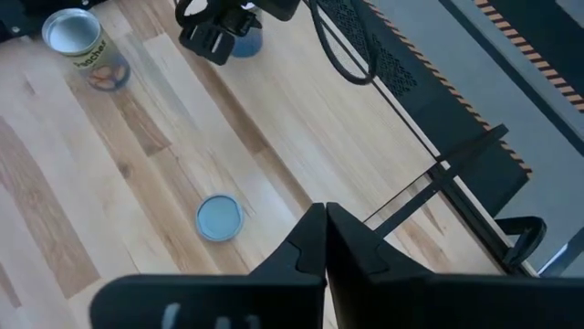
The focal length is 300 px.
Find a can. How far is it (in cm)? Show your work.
Pixel: (74, 36)
Edges: (73, 64), (103, 32)
Size in the image = √((103 − 73)² + (64 − 32)²) = 44 px
Physical size ≈ 5.8 cm
Distance = focal length × physical size ÷ size in the image = 300 × 5.8 ÷ 44 = 39.5 cm
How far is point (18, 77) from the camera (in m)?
0.453
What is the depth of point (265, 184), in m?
0.461
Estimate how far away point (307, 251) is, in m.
0.068
